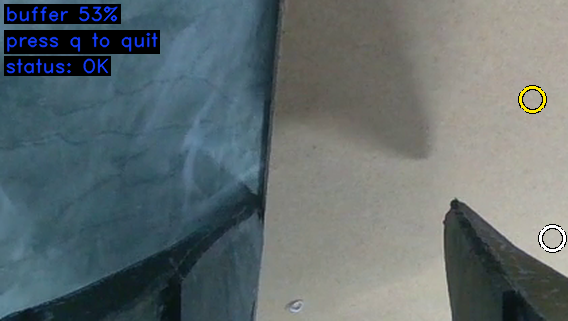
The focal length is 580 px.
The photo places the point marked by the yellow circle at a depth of 15.6 centimeters.
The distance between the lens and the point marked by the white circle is 21.6 centimeters.
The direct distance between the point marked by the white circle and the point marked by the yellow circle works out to 8.4 centimeters.
